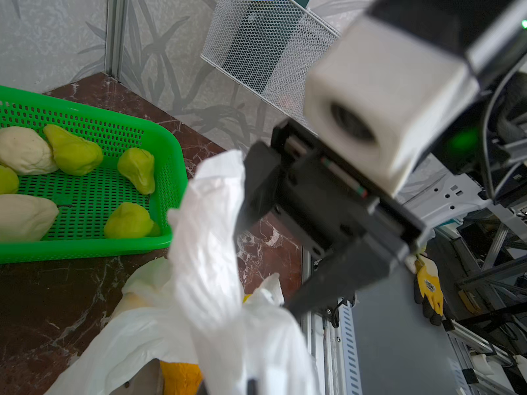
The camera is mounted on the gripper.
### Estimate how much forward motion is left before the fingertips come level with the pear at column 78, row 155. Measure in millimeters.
299 mm.

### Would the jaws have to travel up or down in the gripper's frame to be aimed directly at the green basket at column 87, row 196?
Down.

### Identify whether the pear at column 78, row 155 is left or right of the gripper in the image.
Left.

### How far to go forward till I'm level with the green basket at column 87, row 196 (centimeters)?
29.3 cm.

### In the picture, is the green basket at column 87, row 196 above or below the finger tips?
Above.

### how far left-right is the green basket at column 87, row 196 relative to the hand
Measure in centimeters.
Left: 27.6 cm.

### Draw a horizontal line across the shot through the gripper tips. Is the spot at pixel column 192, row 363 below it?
Yes.

